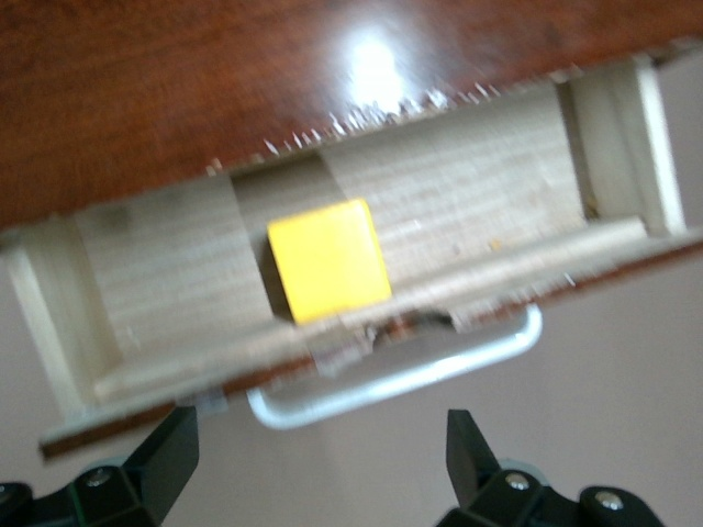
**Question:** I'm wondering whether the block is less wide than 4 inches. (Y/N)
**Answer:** Y

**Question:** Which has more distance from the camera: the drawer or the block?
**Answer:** drawer

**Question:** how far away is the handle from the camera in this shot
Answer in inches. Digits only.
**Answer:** 9.4

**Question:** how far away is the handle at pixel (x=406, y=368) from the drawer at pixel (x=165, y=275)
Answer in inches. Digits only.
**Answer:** 5.8

